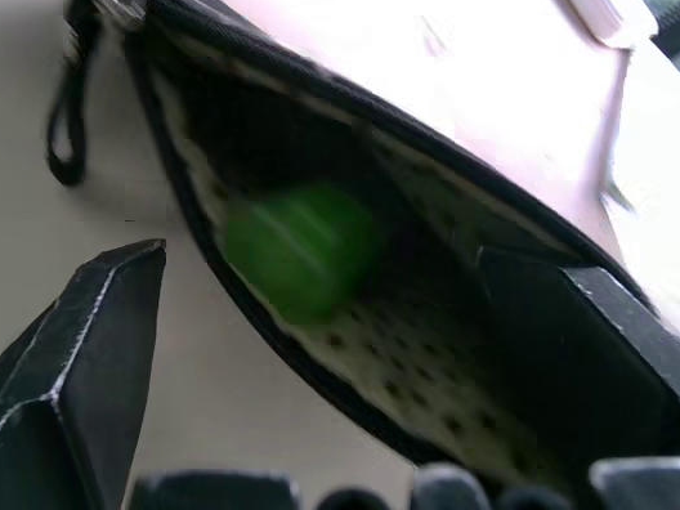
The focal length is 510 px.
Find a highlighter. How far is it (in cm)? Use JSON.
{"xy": [303, 245], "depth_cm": 11.3}
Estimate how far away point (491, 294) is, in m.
0.100
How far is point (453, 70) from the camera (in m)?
0.320
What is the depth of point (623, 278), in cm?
8.3
